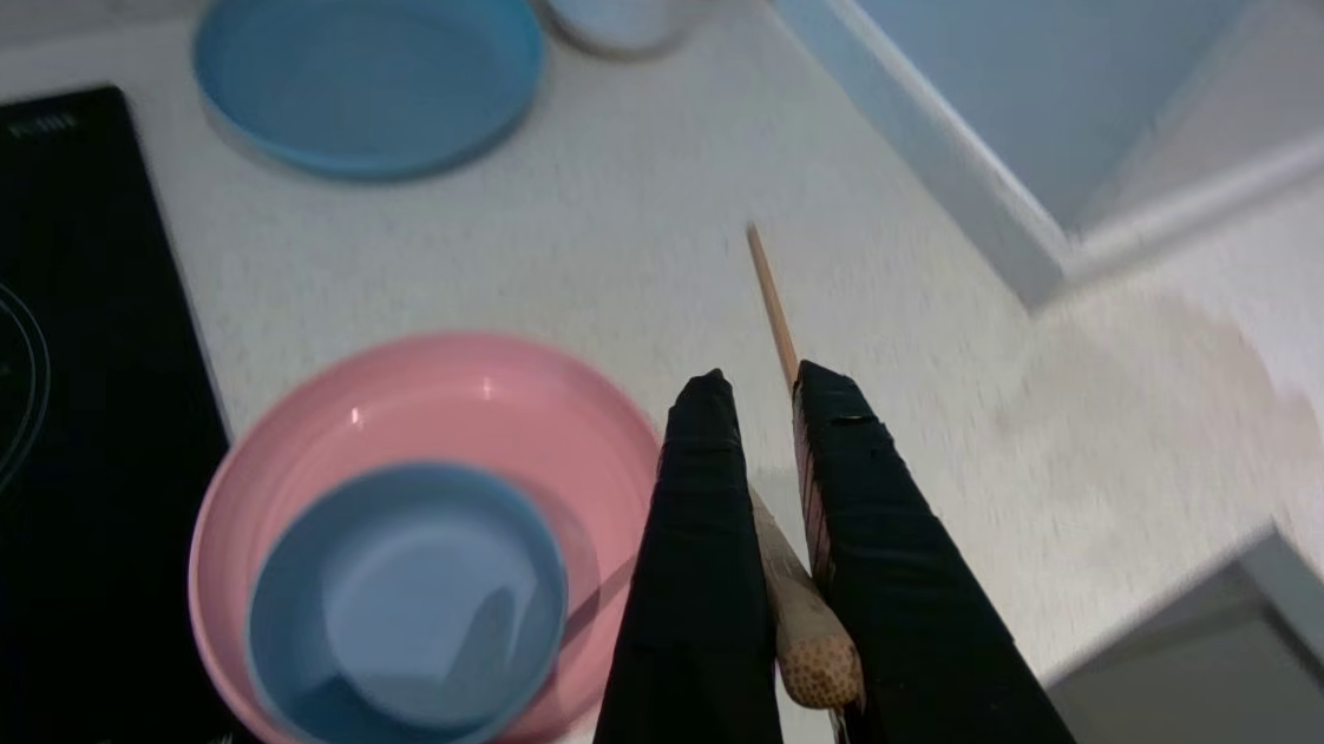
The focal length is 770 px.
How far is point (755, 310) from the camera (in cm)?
45.3
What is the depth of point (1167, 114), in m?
0.365
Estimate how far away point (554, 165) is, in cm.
49.3
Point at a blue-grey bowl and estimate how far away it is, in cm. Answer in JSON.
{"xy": [408, 597], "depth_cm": 32.4}
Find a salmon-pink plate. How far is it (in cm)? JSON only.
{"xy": [426, 384], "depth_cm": 38.7}
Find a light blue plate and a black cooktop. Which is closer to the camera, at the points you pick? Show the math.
Light blue plate: at (368, 76), depth ≈ 50.8 cm
Black cooktop: at (63, 465), depth ≈ 35.3 cm
Depths: 35.3 < 50.8
Closer to the camera: black cooktop
